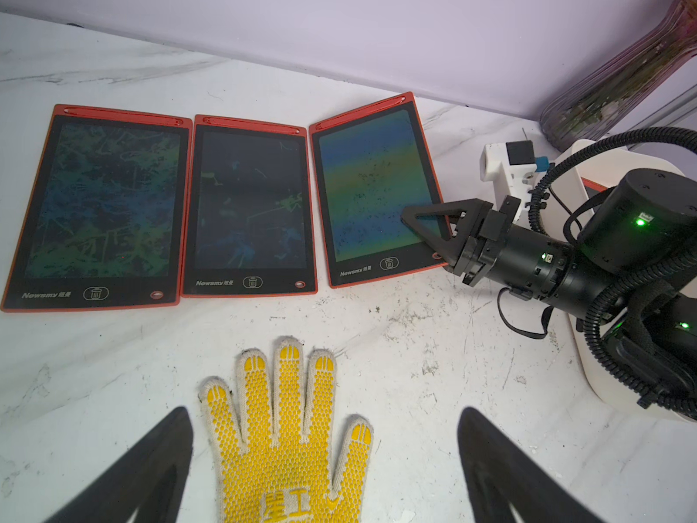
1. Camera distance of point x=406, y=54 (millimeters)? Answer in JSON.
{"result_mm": 464}
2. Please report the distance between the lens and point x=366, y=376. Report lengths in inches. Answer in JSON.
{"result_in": 12.7}
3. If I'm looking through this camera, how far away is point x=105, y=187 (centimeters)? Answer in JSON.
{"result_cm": 29.7}
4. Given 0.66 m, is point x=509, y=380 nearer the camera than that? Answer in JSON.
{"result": true}
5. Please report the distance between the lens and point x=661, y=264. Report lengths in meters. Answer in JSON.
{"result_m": 0.229}
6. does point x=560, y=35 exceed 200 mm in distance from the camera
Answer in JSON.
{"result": true}
